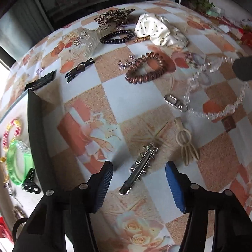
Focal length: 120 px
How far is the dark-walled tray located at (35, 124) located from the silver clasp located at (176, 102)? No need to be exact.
19 centimetres
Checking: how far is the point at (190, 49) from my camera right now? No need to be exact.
16 centimetres
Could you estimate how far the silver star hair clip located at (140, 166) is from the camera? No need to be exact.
12 centimetres
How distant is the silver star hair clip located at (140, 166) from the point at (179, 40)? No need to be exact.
20 centimetres
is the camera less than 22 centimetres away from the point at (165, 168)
yes
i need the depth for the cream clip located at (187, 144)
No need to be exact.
12 centimetres
